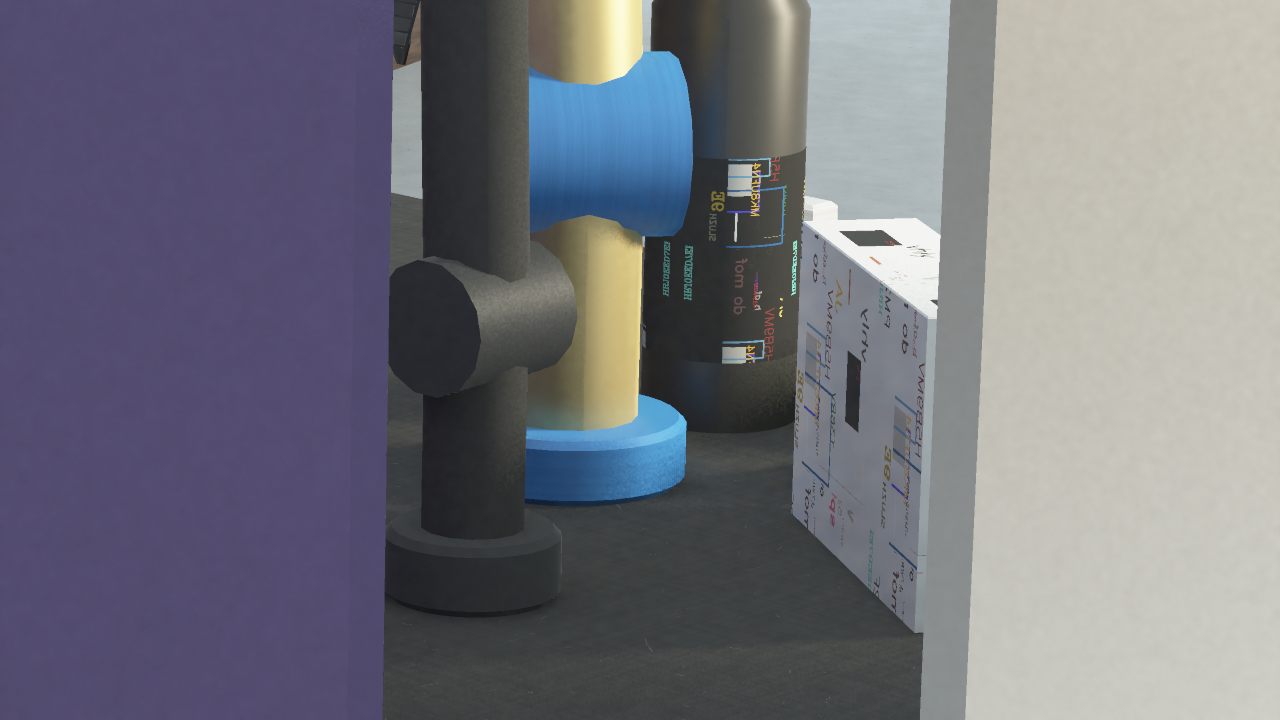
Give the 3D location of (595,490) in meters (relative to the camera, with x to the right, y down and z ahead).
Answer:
(-0.023, 0.068, 2.625)

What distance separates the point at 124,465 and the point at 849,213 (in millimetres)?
4640

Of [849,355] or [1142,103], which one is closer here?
[1142,103]

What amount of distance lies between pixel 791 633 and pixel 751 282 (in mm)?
392

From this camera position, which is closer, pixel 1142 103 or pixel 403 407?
pixel 1142 103

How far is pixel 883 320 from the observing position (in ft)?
8.051

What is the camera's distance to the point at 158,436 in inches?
79.35

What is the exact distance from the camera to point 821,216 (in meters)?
4.180

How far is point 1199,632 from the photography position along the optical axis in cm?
186.2

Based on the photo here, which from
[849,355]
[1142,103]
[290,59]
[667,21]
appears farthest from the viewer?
[667,21]

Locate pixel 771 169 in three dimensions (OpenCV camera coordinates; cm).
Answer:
(7.2, -10.5, 275.8)

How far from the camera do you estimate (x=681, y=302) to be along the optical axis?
9.103 ft

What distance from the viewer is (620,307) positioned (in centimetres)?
263.9

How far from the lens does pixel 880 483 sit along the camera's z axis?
8.097 feet

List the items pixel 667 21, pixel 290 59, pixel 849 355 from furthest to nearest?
pixel 667 21 > pixel 849 355 > pixel 290 59

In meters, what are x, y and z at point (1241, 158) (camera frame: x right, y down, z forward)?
(0.219, -0.073, 1.827)

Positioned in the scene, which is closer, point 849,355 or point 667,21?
point 849,355

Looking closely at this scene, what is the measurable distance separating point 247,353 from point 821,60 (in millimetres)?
5796

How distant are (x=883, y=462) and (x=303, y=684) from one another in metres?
0.547

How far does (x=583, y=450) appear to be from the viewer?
2619 mm

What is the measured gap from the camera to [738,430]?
2.787 meters

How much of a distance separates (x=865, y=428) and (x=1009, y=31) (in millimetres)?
796

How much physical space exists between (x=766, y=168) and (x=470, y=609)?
42.9 centimetres
